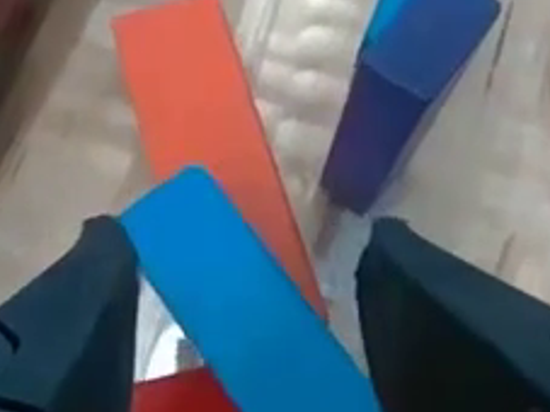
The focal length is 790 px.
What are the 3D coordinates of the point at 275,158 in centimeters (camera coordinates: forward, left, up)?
(21.2, 0.1, 1.3)

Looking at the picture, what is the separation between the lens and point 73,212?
0.674ft

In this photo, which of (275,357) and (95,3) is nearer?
(275,357)

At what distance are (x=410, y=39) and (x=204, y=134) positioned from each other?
72 mm

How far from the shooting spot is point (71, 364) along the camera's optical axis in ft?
0.21

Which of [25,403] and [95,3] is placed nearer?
[25,403]

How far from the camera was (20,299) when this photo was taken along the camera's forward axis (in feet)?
0.25

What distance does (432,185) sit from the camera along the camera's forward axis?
21.4 cm

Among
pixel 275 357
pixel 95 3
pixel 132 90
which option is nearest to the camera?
pixel 275 357

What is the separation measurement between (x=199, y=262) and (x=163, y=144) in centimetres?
3.9

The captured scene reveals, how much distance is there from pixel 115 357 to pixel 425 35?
0.08 metres

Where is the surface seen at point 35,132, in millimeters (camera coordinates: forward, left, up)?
(210, 67, 20)

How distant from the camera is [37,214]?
20.5 centimetres

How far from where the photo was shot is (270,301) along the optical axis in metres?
0.17

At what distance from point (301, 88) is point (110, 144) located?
55 millimetres

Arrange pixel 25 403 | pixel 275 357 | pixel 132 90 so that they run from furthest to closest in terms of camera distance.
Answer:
pixel 132 90
pixel 275 357
pixel 25 403

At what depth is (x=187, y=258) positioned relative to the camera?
17.1cm

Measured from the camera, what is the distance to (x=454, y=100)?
0.722 feet

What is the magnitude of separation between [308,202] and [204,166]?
32mm

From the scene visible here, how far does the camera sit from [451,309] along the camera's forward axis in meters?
0.08

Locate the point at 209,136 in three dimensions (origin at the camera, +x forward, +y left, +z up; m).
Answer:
(0.196, 0.017, 0.017)

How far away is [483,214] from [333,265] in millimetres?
42

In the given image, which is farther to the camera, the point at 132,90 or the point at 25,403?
the point at 132,90
